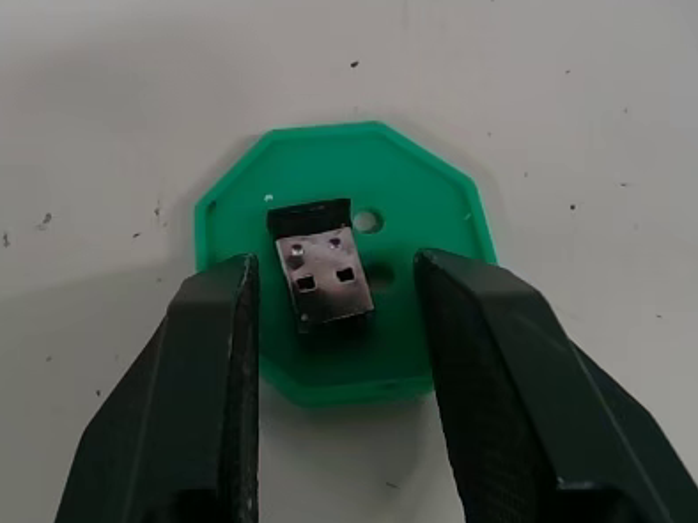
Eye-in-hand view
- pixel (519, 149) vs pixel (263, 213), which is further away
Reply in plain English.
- Pixel (519, 149), I'd say.
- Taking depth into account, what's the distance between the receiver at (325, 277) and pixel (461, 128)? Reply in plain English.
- Roughly 1.9 inches in a straight line.
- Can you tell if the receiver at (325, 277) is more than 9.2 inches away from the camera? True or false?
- false
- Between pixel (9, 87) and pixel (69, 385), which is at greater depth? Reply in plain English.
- I think pixel (9, 87).
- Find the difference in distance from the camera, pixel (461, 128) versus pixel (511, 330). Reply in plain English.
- I'd say 2.5 inches.
